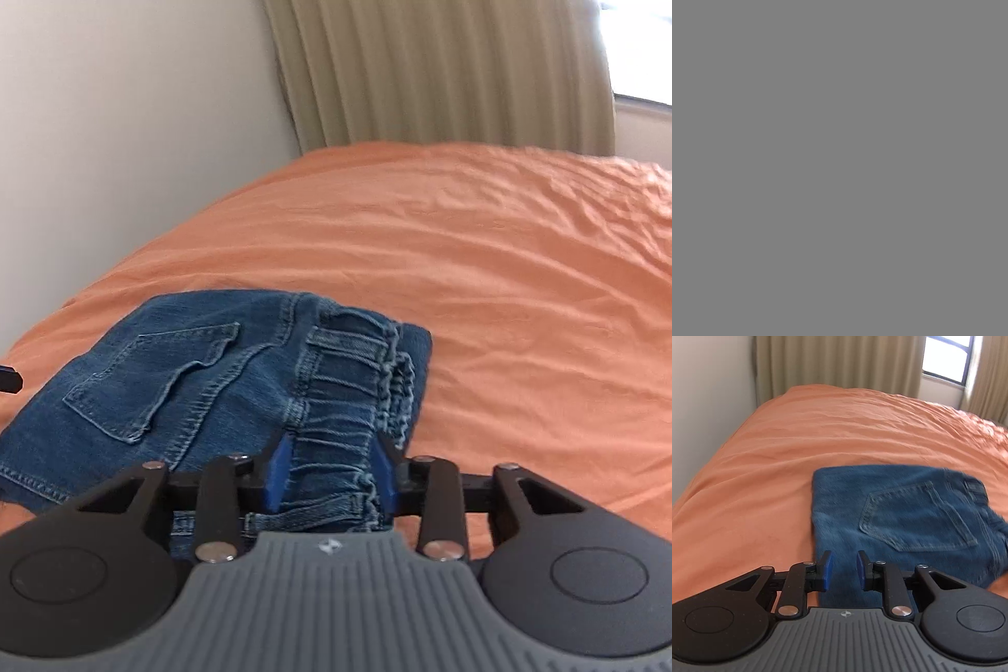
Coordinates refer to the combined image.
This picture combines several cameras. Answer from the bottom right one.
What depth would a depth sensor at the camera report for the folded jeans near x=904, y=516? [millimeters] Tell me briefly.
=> Around 254 millimetres.
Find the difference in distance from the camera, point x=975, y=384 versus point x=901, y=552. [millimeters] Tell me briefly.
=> by 978 millimetres
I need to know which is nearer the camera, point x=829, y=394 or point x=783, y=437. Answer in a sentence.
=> That's point x=783, y=437.
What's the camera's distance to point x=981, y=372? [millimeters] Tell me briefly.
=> Estimated at 1095 millimetres.
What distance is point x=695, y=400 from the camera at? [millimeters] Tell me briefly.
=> Around 632 millimetres.
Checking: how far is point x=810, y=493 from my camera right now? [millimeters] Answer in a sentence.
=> It's 290 millimetres away.
